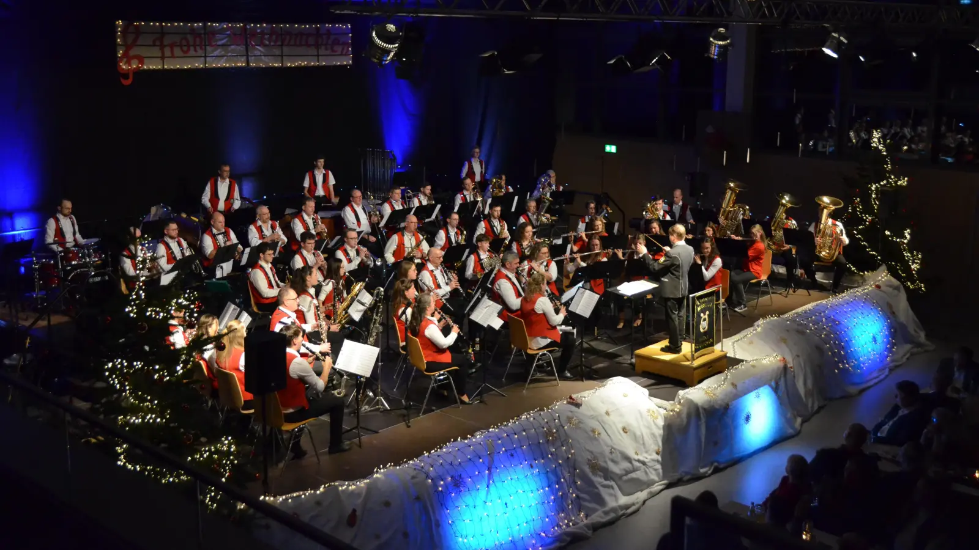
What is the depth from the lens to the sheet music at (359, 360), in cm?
753.9
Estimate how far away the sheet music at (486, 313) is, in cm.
882.8
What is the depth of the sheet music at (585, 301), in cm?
929.7
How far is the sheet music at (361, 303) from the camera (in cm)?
897.7
